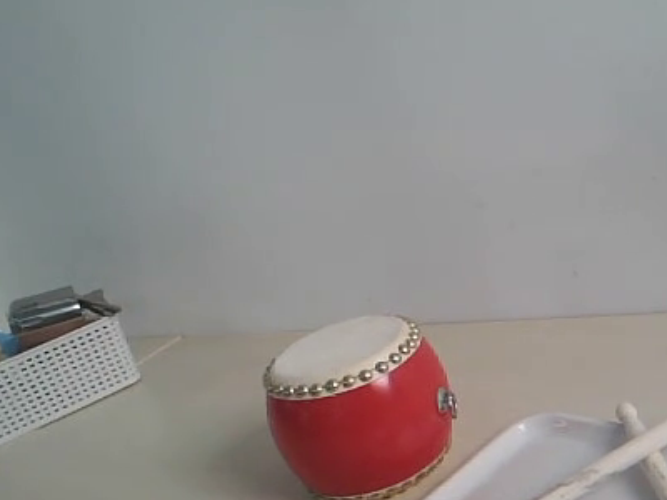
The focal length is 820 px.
### How far away from the viewer does the white perforated basket sit in cm? Return JSON.
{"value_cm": 100.7}

### Tell me how far into the scene the drum sits, measured from the camera. (in cm) Return JSON.
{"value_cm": 57.8}

### I'm about to grab the drum. How wide is it in cm? Return JSON.
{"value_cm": 13.8}

